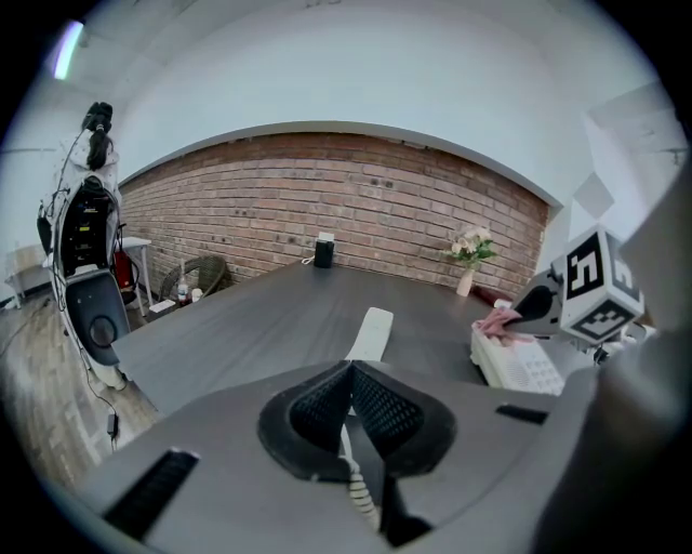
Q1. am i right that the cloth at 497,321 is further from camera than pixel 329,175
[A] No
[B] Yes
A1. [A]

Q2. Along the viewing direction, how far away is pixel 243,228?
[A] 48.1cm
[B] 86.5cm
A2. [B]

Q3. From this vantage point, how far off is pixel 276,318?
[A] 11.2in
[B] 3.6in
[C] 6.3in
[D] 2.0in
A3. [A]

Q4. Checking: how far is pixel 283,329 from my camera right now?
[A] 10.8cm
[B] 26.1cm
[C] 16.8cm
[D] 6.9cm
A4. [B]

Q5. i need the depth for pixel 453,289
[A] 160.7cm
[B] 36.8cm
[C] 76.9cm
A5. [C]

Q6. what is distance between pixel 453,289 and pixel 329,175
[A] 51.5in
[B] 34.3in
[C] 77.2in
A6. [B]

